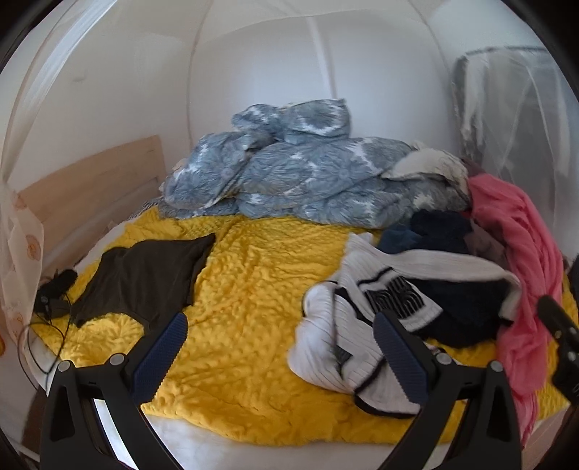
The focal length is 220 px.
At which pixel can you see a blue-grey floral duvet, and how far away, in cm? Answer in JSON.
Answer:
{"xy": [308, 180], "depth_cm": 56.8}

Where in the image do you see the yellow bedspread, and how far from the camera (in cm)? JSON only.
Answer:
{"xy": [253, 289], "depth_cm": 43.9}

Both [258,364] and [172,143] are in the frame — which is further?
[172,143]

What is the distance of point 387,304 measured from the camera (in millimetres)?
335

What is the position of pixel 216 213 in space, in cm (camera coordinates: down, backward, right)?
(-12.3, -76.4, -23.1)

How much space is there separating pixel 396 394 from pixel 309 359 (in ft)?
0.42

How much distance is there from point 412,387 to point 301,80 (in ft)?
4.51

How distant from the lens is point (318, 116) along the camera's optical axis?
0.55 metres

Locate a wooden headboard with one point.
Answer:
[90,195]

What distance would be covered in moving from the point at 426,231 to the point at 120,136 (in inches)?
59.37

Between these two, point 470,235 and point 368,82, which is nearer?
point 470,235

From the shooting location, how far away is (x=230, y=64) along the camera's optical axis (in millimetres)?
950

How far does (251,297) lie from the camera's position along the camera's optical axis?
0.42 metres

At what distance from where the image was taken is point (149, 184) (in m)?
1.25

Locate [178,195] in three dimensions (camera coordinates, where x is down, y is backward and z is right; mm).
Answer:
(-148, -564, -287)

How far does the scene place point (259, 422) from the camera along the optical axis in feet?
0.69

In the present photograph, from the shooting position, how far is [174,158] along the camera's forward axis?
4.413ft

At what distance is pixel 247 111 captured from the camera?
700 mm

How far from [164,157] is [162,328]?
1649 millimetres

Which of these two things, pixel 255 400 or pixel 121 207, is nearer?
pixel 255 400

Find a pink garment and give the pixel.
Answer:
(521, 246)
